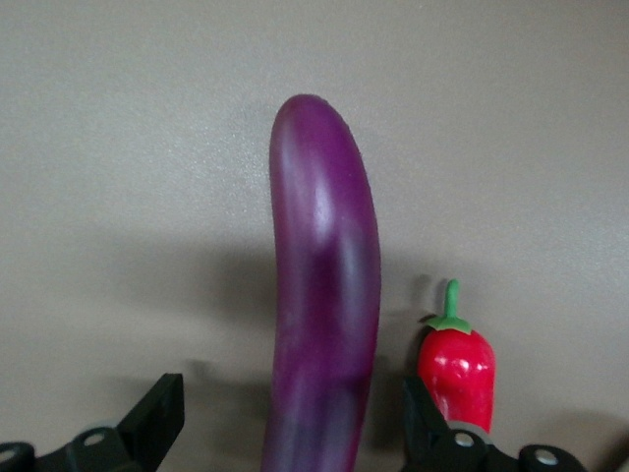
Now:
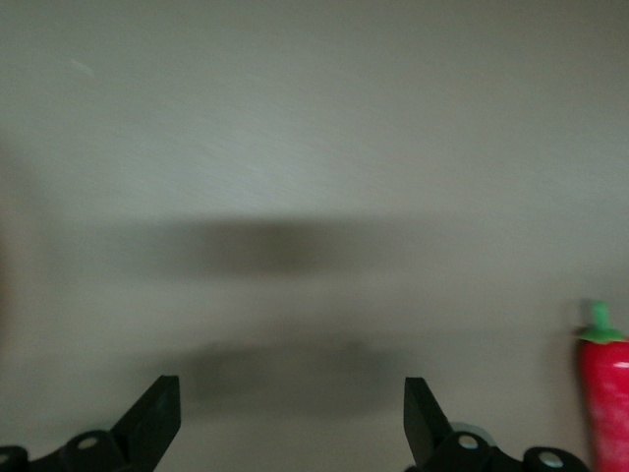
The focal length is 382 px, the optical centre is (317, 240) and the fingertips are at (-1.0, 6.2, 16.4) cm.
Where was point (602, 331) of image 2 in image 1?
[448, 319]
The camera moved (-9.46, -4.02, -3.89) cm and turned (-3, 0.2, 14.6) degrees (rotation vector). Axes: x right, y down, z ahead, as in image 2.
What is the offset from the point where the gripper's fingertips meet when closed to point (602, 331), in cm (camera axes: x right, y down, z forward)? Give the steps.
Match in image 1: (448, 319)
Lens distortion: small
Without the rotation = (448, 319) rotated by (3, -0.2, -14.6) degrees = (459, 264)
Shift in x = 459 - 602 = -143 px
Pixels from centre = 459 - 317 = 142 px
Depth = (focal length × move right - pixels from centre × move ahead) / shift = (382 × (-9.46) - 142 × (-3.89)) / (-143) = (-3613.72 - (-552.38)) / (-143) = -3061.34 / (-143) = 21.4 cm
Right of the camera ≈ 16.2 cm
Down from the camera ≈ 5.2 cm
From the fingertips = (right, down, depth) - fingertips = (16.2, 5.2, 21.4) - (-1.0, 6.2, 16.4) = (17.2, -1.0, 5.0) cm
Would closing now pinch that exact spot? no
